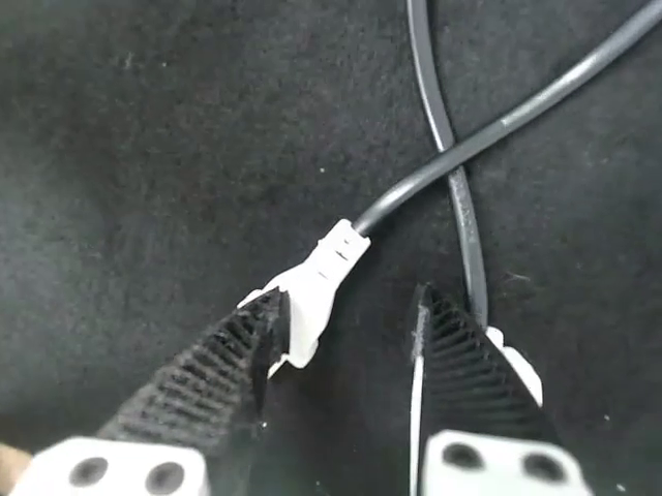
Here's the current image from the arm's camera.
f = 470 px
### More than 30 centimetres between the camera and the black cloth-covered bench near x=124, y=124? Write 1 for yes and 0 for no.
0

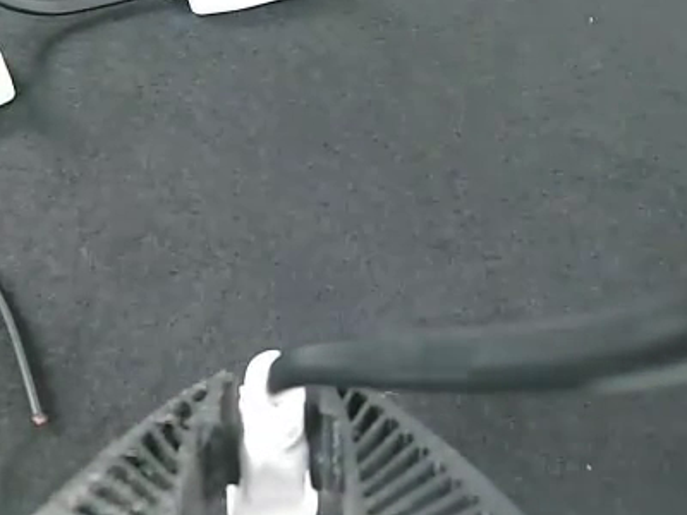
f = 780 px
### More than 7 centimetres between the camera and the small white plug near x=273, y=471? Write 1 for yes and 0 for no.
1

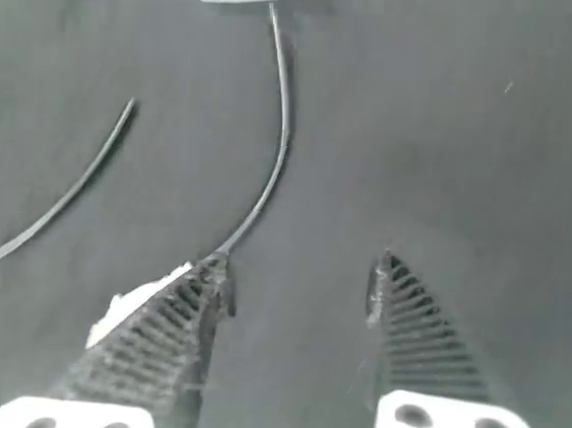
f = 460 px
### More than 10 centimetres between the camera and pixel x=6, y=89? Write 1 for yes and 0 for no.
1

